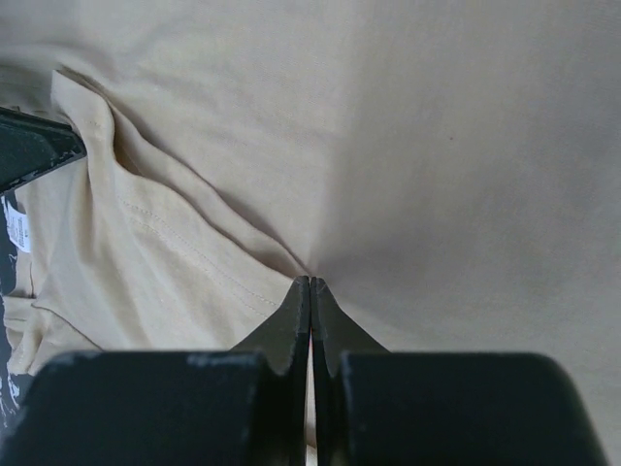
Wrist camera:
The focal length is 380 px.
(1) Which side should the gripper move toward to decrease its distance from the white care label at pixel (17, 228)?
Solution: left
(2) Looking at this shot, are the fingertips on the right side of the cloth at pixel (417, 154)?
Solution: nope
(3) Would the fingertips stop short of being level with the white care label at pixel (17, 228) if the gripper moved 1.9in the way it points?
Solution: yep
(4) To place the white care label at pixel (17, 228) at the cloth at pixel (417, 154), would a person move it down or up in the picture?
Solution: up
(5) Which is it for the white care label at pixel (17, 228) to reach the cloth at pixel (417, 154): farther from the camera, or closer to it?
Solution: closer
